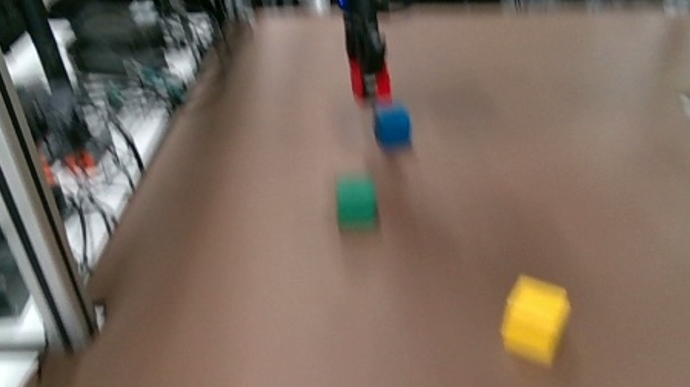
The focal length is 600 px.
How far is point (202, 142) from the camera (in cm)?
102.6
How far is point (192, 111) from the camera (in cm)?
113.6
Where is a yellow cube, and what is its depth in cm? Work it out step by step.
Position in the image: (538, 307)
Edges: (506, 310), (563, 329)
Apparent span = √((563 − 506)² + (329 − 310)²) = 60 px
Actual span ≈ 5.7 cm
Depth = focal length × actual span / apparent span = 600 × 5.7 / 60 = 57.0 cm
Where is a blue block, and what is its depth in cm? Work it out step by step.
Position in the image: (391, 126)
Edges: (393, 105), (393, 148)
Apparent span = 148 − 105 = 43 px
Actual span ≈ 6.9 cm
Depth = focal length × actual span / apparent span = 600 × 6.9 / 43 = 96.3 cm
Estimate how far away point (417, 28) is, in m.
1.463
